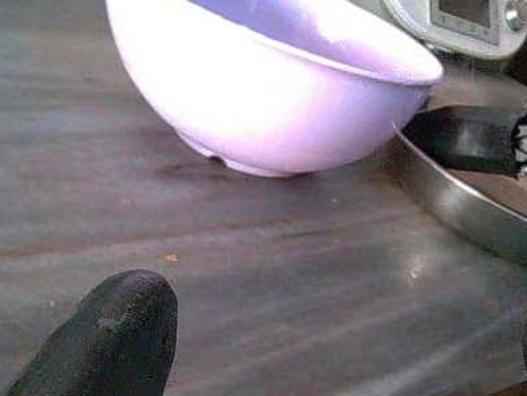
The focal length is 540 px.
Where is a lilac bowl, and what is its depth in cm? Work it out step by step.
Pixel: (256, 90)
Endpoints: (105, 1), (392, 130)
Apparent size = sqrt((392 - 105)**2 + (130 - 1)**2) = 315 px
Physical size ~ 11.2 cm
Depth = focal length * physical size / apparent size = 540 * 11.2 / 315 = 19.2 cm
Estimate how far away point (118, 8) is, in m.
0.184
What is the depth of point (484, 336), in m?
0.198
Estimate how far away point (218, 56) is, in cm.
17.1
